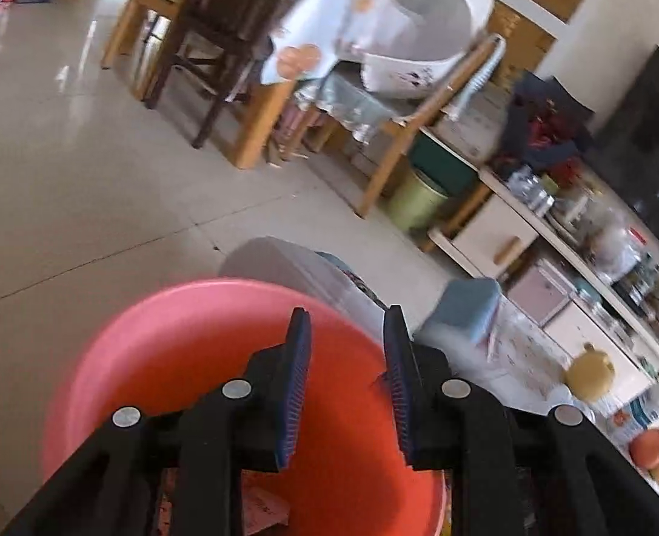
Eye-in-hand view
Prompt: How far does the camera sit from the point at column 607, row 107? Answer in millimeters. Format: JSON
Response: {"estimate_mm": 1196}

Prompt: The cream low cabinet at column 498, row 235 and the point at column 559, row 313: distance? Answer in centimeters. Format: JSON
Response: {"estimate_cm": 43.3}

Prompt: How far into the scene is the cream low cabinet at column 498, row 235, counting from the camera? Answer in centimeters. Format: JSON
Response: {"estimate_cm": 137.9}

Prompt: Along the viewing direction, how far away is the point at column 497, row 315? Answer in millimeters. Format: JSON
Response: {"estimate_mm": 503}

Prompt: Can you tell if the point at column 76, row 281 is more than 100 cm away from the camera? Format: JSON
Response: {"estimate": false}

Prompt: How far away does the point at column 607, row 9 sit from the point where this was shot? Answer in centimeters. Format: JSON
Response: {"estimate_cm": 100.8}

